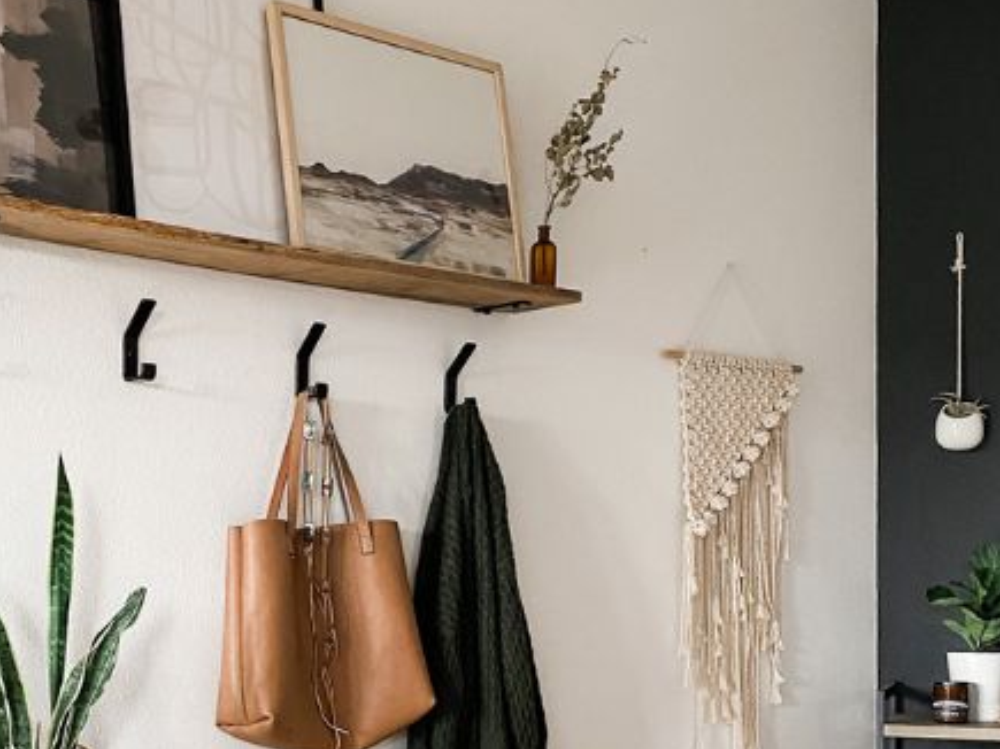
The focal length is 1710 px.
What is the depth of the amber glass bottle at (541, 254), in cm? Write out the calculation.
Edges: (546, 221), (544, 288)
Actual size ≈ 12.4 cm
Apparent size = √((546 − 544)² + (288 − 221)²) = 67 px
Distance from the camera = focal length × actual size ÷ apparent size = 1710 × 12.4 ÷ 67 = 316.5 cm
